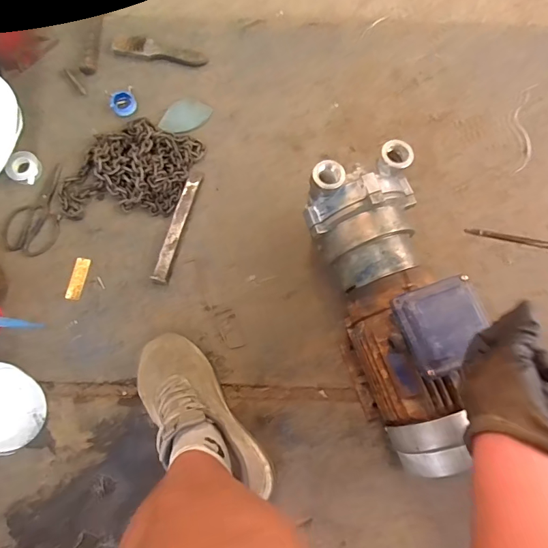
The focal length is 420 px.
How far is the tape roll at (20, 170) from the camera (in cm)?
79.3
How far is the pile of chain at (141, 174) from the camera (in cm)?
78.5
